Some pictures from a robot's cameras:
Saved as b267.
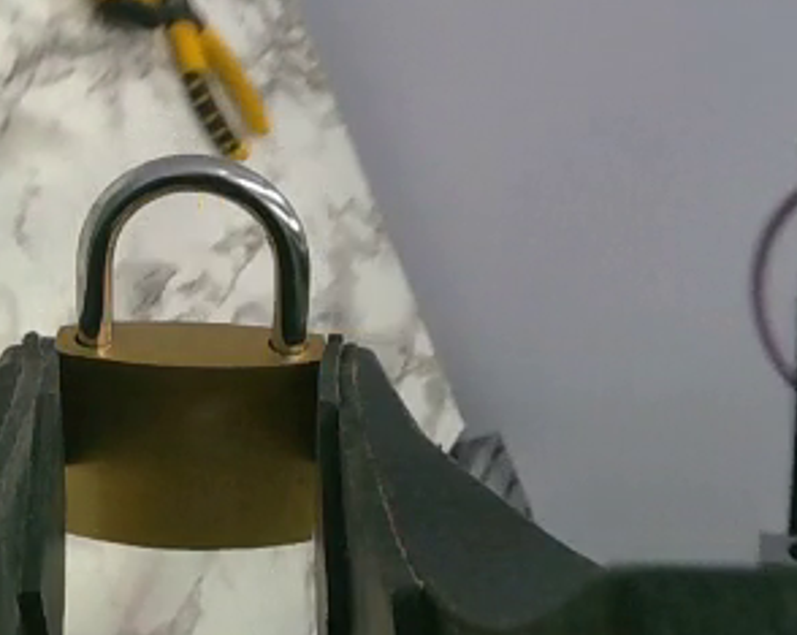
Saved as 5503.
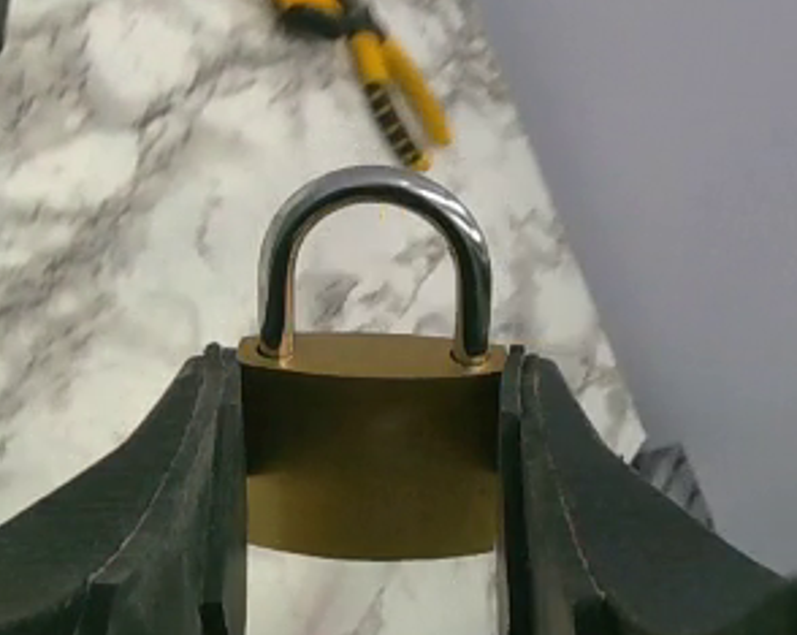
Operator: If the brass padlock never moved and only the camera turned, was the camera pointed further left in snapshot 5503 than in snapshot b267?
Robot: Yes.
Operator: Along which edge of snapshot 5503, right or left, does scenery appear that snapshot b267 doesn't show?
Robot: Left.
